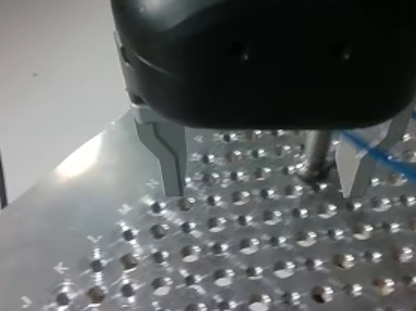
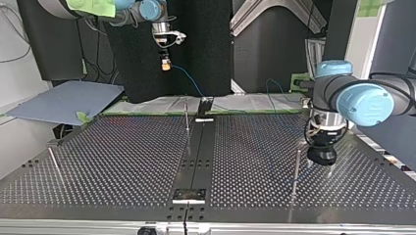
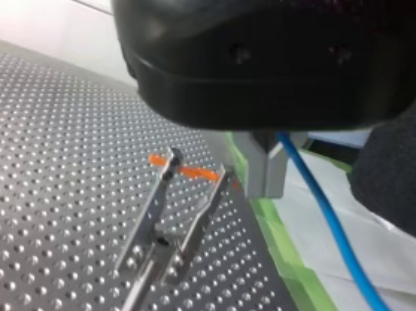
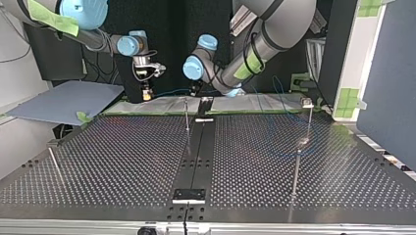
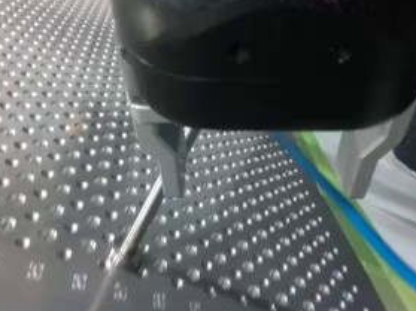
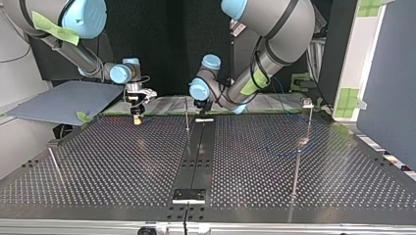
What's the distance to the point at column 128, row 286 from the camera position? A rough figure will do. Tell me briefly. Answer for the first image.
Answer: The depth is 207 mm.
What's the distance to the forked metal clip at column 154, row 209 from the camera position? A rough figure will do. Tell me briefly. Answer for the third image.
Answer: 192 mm.
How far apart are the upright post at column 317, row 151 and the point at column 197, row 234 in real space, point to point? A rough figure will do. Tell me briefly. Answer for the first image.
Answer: roughly 73 mm
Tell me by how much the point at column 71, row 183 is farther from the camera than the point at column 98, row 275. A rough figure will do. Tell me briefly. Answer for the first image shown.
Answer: The point at column 71, row 183 is 34 mm farther back.
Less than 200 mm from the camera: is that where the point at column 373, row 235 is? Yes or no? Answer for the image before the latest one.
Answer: No.
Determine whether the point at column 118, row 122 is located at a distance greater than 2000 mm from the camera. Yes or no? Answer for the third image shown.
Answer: No.
